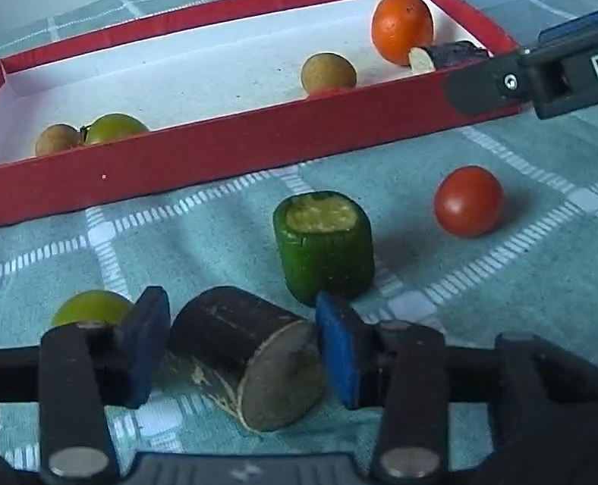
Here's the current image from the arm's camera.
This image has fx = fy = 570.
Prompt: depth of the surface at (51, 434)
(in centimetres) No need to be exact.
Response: Roughly 7 centimetres.

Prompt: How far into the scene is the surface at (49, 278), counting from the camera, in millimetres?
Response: Estimated at 221 millimetres.

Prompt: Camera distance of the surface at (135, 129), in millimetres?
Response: Close to 258 millimetres.

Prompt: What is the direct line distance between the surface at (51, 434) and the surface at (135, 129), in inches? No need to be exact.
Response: I get 8 inches.

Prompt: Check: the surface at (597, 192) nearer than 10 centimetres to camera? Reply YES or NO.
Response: NO

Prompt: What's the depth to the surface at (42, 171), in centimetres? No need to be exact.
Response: Approximately 24 centimetres.

